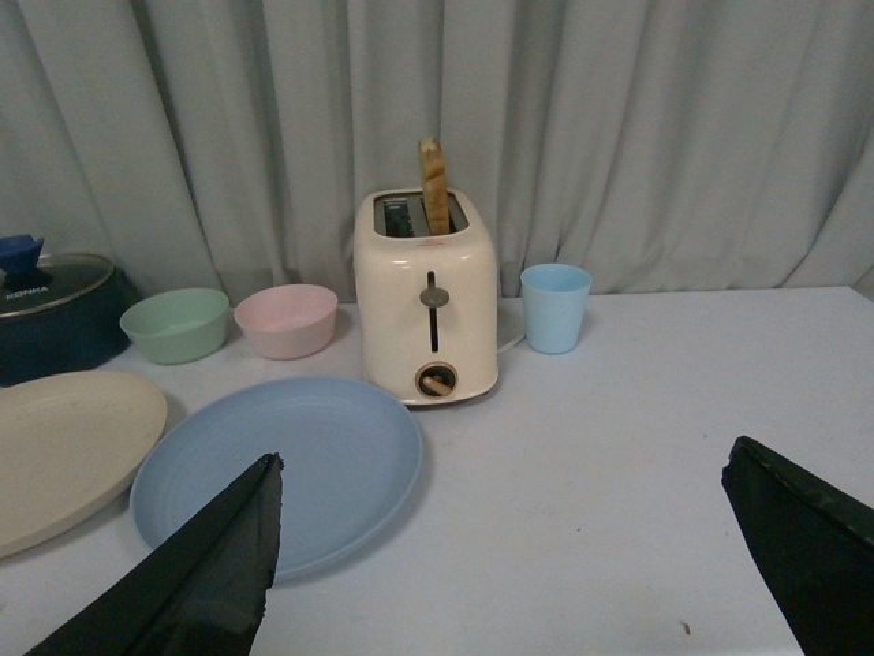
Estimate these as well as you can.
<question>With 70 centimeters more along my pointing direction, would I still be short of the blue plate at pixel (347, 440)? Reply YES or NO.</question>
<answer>NO.</answer>
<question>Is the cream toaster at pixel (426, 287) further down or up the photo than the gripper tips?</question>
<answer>Up.</answer>
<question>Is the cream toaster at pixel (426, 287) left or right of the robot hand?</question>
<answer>Left.</answer>
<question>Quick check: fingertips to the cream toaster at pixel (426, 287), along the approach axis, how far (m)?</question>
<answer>0.348 meters.</answer>
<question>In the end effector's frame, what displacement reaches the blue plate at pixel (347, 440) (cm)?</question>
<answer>Left: 9.1 centimeters / down: 26.0 centimeters / forward: 30.2 centimeters.</answer>
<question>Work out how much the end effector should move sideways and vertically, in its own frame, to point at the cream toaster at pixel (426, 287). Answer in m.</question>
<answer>Left: 0.019 meters / down: 0.129 meters.</answer>
